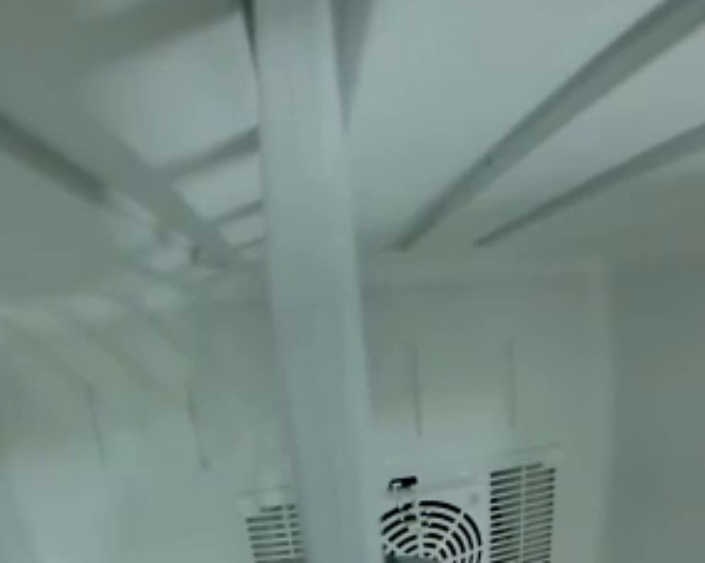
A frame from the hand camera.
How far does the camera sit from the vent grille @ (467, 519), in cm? 18 cm from the camera.
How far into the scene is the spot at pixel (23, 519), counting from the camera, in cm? 15 cm or so.
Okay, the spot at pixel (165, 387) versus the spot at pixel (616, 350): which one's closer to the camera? The spot at pixel (165, 387), it seems.
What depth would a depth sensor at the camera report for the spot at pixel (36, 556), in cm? Estimated at 15 cm.
